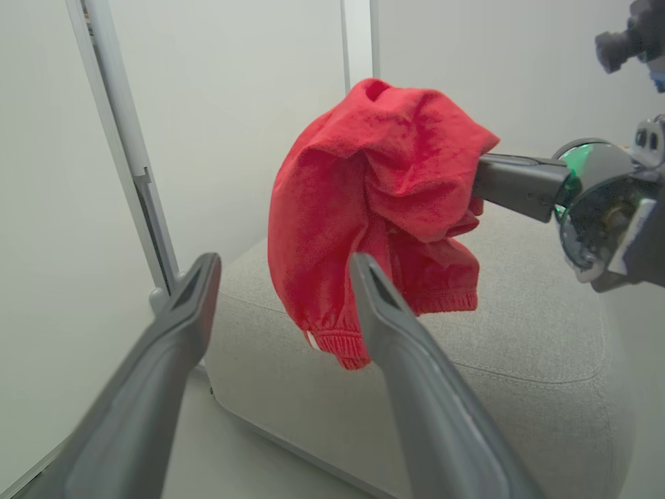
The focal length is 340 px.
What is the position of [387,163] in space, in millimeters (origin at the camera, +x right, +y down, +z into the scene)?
(25, -40, 158)

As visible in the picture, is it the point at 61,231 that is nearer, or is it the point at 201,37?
the point at 61,231

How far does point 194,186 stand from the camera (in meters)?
0.80

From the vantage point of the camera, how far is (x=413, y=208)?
16.4 centimetres

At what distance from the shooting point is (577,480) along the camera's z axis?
328 mm

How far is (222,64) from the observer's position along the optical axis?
81.7cm

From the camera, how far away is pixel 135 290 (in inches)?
27.24

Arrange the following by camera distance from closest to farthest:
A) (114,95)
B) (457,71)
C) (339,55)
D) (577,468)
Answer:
(577,468) < (114,95) < (457,71) < (339,55)

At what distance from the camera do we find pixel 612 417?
322 millimetres

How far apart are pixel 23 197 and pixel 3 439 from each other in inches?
15.90

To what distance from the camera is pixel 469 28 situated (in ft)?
3.17

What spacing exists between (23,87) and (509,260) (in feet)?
2.49

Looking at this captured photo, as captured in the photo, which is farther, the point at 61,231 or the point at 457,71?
the point at 457,71

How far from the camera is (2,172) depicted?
45.0 cm

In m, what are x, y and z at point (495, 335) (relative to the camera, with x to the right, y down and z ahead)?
(0.168, 0.089, 0.373)

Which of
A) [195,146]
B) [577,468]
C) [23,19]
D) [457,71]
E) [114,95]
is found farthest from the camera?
[457,71]

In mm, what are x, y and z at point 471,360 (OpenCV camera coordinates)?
(140, 113, 362)

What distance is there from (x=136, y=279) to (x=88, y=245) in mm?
130

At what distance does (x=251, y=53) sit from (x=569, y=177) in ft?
3.14

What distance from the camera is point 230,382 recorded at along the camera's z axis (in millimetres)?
550

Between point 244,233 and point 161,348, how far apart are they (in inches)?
37.71

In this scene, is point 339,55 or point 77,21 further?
point 339,55

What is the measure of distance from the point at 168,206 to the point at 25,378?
0.42m
